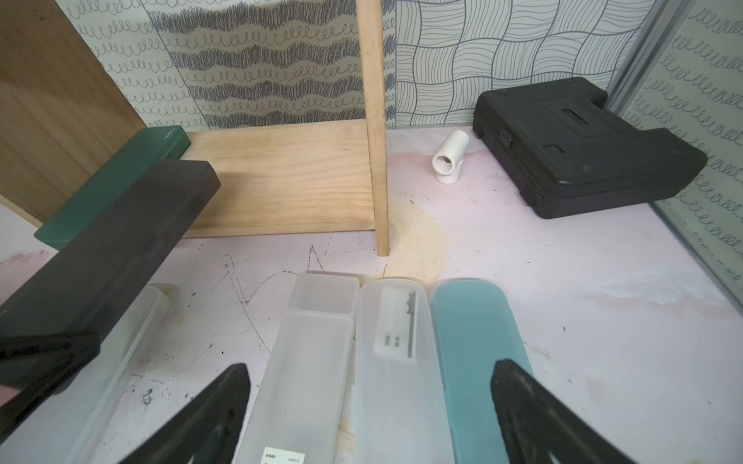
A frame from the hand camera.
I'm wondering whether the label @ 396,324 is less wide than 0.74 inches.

No.

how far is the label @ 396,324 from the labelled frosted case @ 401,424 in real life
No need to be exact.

3 inches.

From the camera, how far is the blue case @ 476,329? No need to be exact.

10 inches.

